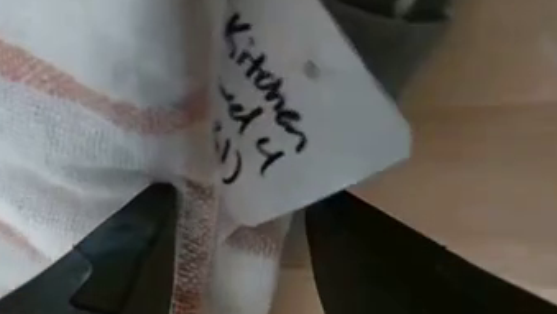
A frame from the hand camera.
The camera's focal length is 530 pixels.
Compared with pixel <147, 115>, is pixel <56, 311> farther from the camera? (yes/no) No.
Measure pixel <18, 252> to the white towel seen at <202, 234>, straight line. ~5.2 centimeters.
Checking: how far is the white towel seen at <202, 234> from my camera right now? ~11.2 centimeters.
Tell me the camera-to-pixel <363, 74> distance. ~10.3 centimeters.
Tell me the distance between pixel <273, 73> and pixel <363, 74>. ~1.7 centimeters.
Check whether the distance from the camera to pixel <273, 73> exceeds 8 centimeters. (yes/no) Yes.
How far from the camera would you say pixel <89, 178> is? ~10.7 centimeters.
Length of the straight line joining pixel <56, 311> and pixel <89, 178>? ~5.5 centimeters.
